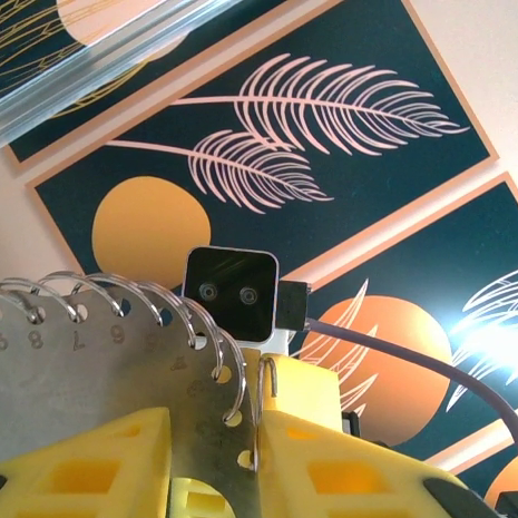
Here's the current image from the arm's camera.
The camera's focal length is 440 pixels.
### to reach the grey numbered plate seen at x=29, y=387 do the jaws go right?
no

